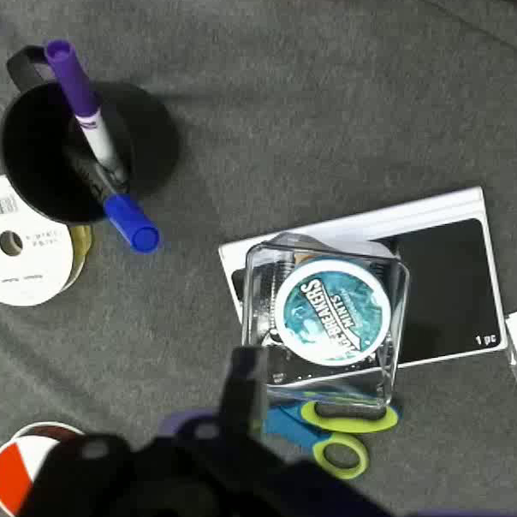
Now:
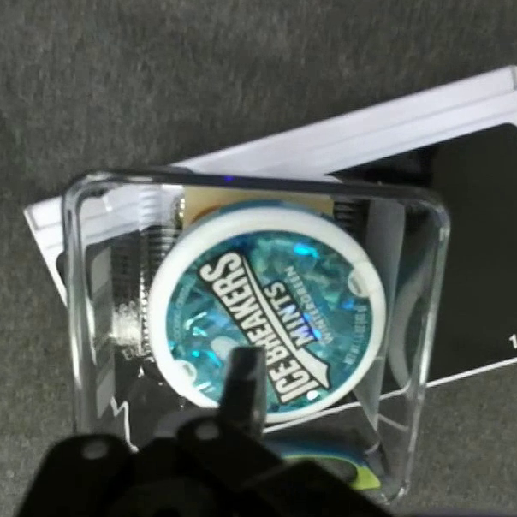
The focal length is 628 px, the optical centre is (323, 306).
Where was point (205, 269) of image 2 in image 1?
[303, 286]
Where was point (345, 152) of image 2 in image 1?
[383, 229]
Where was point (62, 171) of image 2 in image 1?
[237, 229]
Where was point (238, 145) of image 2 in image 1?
[327, 221]
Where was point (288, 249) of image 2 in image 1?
[342, 280]
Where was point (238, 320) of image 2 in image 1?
[317, 311]
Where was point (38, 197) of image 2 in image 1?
[225, 241]
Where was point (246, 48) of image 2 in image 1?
[336, 171]
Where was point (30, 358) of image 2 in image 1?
[210, 324]
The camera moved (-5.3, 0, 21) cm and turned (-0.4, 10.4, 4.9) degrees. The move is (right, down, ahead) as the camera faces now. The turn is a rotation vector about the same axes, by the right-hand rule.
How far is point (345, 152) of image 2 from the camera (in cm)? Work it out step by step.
In image 1: (383, 229)
Lens distortion: small
Without the rotation = (383, 229) rotated by (0.4, -10.4, -4.9) degrees = (262, 225)
Parallax in x = 262 - 345 = -83 px
Pixels from centre = 262 - 323 = -61 px
Depth = (focal length × move right - pixels from centre × move ahead) / parallax = (628 × (-5.3) - (-61) × 21) / (-83) = (-3328.4 - (-1281)) / (-83) = -2047.4 / (-83) = 24.7 cm
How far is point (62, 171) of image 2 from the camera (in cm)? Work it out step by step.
In image 1: (237, 229)
Lens distortion: small
Without the rotation = (237, 229) rotated by (0.4, -10.4, -4.9) degrees = (110, 234)
Parallax in y = 234 - 171 = 63 px
Pixels from centre = 234 - 306 = -72 px
Depth = (focal length × move down - pixels from centre × move ahead) / parallax = (628 × 0 - (-72) × 21) / 63 = (0 - (-1512)) / 63 = 1512 / 63 = 24.0 cm
